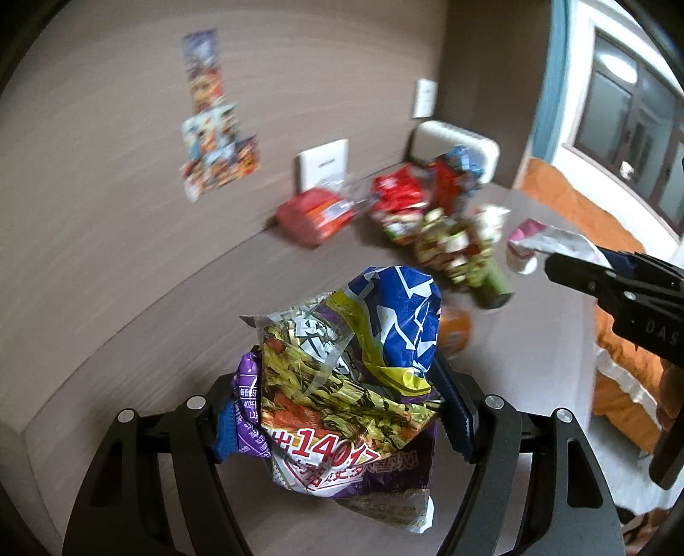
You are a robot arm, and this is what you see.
Tell me by how much the surface at [187, 294] is farther from the camera than the surface at [256, 436]. No need to be exact. Reply in plain English.
Just about 7 inches.
Tell me by how much the surface at [324, 61] is farther from the camera than the surface at [396, 479]. No need to be exact. Reply in plain English.
Just about 5 inches.
Tell me by how much the surface at [498, 260] is farther from the camera than the surface at [427, 337]. No need to be exact. Reply in plain English.
Just about 9 inches.
